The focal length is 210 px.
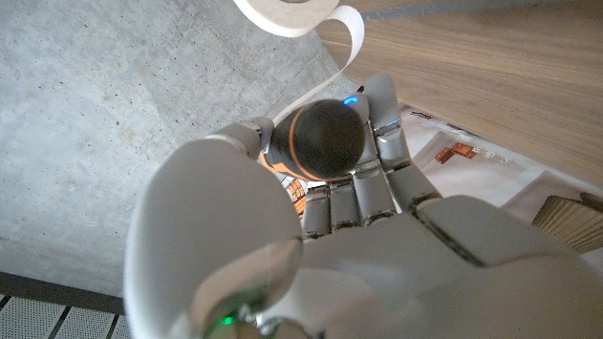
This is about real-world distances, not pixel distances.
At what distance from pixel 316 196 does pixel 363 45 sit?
564 mm

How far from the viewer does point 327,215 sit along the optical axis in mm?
119

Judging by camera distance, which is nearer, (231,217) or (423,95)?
(231,217)

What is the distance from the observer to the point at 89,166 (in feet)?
2.578

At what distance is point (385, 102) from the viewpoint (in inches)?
4.45

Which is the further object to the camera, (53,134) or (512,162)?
(53,134)

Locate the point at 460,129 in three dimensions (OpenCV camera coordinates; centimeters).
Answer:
(35.0, -8.1, 48.2)

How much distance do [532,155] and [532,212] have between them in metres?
0.091

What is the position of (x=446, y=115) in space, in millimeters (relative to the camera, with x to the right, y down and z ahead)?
(321, -110, 483)

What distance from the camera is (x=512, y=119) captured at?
0.342m

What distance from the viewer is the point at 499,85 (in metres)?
0.319

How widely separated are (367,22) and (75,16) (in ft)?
2.658

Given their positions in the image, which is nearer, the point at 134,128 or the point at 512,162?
the point at 512,162

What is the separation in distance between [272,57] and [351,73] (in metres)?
0.297

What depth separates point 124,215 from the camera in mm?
913

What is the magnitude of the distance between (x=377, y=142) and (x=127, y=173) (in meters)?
1.034

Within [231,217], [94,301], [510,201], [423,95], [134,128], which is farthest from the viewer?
[94,301]

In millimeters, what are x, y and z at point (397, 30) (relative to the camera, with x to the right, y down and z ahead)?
(183, -246, 419)

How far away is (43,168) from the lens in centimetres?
74.4

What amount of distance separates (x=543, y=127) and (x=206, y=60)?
33.57 inches

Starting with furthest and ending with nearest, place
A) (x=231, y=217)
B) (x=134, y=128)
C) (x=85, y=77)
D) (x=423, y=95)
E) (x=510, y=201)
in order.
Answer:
(x=134, y=128) > (x=85, y=77) > (x=423, y=95) > (x=510, y=201) > (x=231, y=217)

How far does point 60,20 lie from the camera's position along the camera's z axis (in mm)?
597

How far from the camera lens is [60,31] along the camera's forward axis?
1.992 feet
